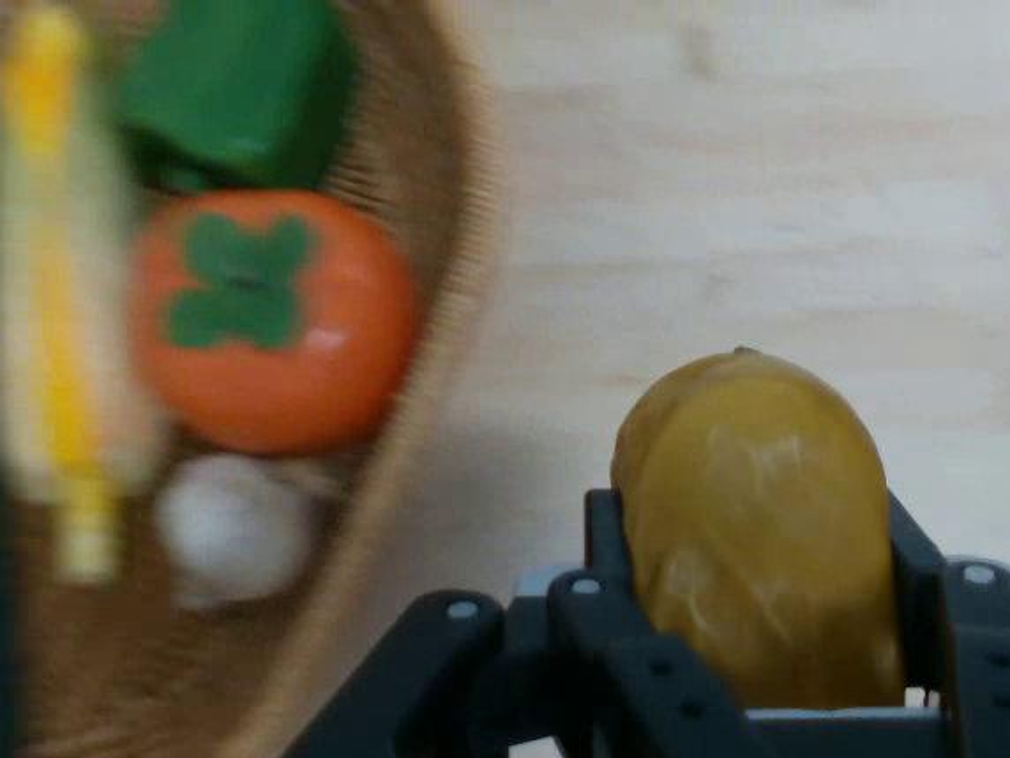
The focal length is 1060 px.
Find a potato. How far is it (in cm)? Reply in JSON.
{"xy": [751, 481], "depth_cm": 16.0}
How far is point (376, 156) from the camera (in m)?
0.399
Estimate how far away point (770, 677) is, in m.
0.151
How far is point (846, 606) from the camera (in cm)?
15.5
